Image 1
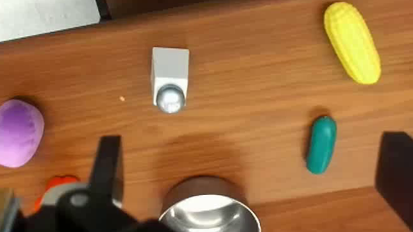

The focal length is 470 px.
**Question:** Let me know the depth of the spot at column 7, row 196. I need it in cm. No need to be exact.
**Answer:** It's 11cm away.

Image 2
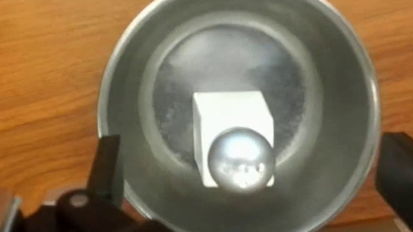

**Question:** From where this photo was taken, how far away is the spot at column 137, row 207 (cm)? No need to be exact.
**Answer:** 22cm.

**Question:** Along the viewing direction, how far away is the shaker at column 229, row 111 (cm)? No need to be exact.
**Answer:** Approximately 23cm.

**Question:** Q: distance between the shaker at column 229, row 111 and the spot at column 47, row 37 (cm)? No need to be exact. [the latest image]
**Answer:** My estimate is 10cm.

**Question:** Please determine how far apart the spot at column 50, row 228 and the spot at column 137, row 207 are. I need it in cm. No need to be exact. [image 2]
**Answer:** Roughly 11cm in a straight line.

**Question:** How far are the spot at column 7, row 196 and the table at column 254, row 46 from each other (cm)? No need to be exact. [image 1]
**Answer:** Roughly 38cm in a straight line.

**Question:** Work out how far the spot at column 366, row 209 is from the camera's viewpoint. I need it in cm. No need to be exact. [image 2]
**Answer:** Roughly 26cm from the viewpoint.

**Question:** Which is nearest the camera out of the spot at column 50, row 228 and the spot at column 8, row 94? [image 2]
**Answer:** The closer one is the spot at column 50, row 228.

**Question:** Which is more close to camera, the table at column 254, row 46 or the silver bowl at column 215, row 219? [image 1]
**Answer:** The table.

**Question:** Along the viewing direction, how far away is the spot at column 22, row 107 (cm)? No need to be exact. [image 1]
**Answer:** Close to 45cm.

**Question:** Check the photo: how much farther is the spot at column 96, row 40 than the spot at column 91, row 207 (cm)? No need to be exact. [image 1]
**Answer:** That's about 34cm.

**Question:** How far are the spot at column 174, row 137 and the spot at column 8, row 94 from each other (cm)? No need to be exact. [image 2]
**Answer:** Around 9cm, point to point.

